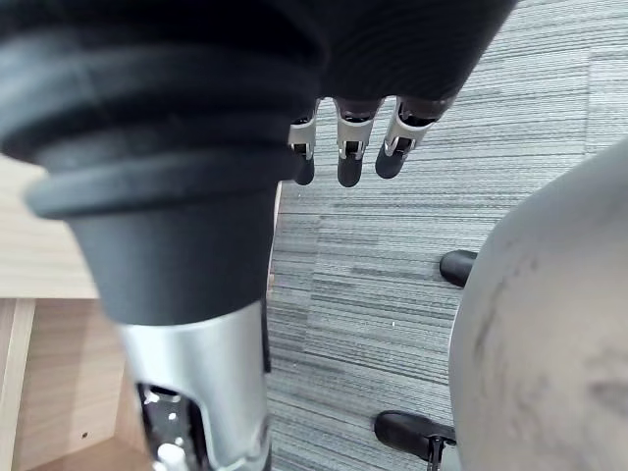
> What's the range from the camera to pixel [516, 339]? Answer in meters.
0.09 m
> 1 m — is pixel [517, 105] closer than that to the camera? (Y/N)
Y
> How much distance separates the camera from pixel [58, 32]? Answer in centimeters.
4 cm
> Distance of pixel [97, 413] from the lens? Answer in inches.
27 in
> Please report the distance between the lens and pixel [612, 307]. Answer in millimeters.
69 mm
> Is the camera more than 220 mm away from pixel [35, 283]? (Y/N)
Y
